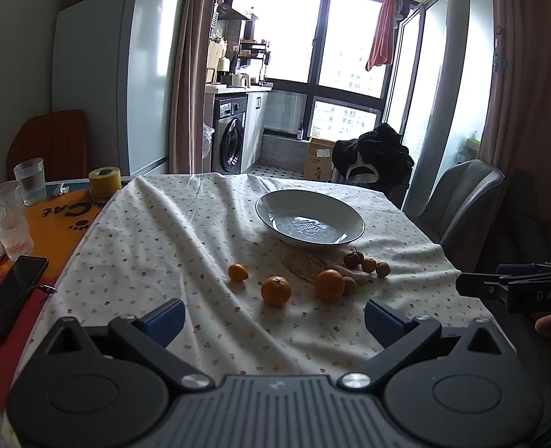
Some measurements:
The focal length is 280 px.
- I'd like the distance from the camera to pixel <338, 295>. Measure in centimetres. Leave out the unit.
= 35.6
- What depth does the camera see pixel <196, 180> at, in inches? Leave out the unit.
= 26.4
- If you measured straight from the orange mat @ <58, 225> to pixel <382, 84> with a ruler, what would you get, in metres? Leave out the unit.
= 3.026
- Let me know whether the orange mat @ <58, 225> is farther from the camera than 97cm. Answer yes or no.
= No.
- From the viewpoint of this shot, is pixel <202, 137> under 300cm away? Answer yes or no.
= Yes.
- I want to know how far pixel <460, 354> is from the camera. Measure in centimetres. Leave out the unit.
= 5.9
